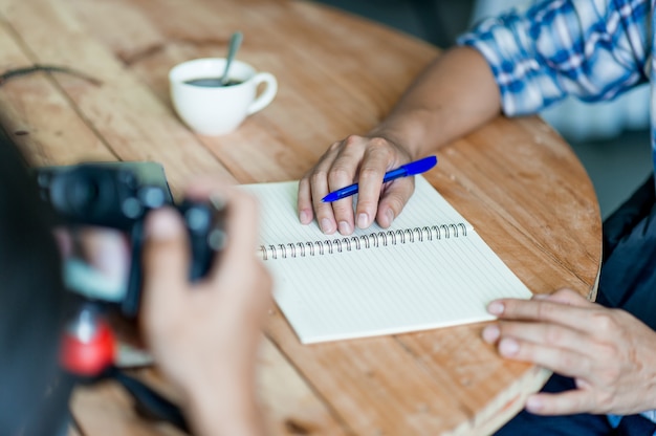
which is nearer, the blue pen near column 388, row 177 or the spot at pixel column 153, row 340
The spot at pixel column 153, row 340.

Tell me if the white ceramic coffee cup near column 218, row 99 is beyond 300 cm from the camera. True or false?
False.

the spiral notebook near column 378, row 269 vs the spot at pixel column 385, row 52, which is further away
The spot at pixel column 385, row 52.

